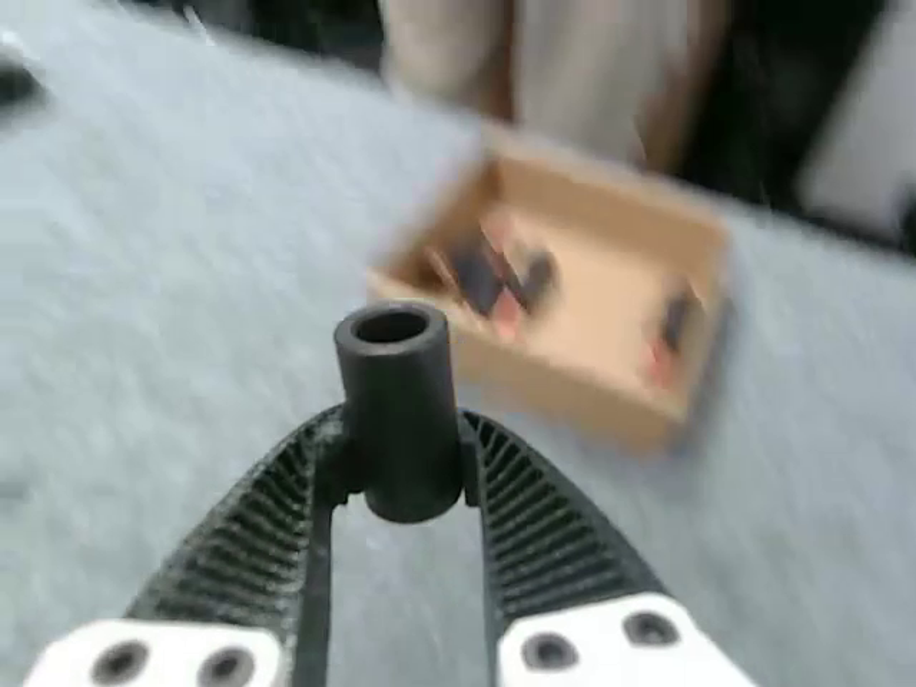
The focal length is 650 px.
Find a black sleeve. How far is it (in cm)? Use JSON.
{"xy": [400, 408], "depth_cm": 11.6}
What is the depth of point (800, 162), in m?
1.39
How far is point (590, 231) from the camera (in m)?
0.39
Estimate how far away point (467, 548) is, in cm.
26.0
